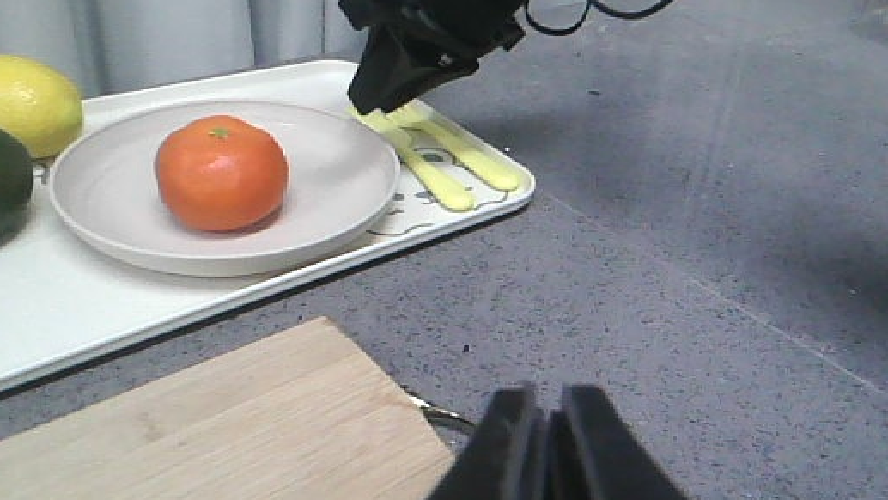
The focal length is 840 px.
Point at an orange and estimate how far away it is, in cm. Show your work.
Pixel: (222, 169)
Opposite edges: (211, 118), (233, 229)
Size in the image = √((233 - 211)² + (229 - 118)²) = 113 px
Physical size ≈ 6.5 cm
Distance from the camera = focal length × physical size / size in the image = 840 × 6.5 / 113 = 48.3 cm
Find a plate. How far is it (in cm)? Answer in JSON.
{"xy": [344, 169], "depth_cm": 58.2}
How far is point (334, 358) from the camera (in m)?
0.40
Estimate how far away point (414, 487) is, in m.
0.34
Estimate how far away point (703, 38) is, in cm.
92.3
